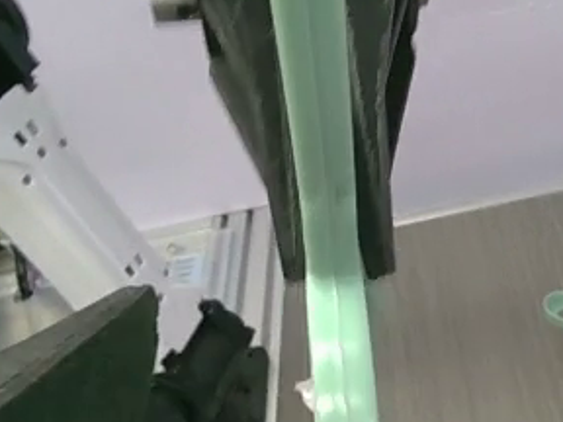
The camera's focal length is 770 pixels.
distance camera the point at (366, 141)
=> I'd estimate 16.6 cm.
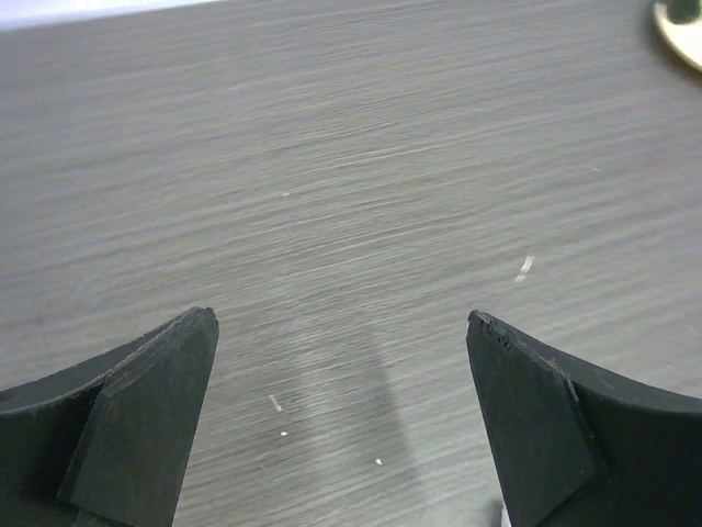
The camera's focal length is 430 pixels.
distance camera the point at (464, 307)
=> I'd estimate 28.0 cm.
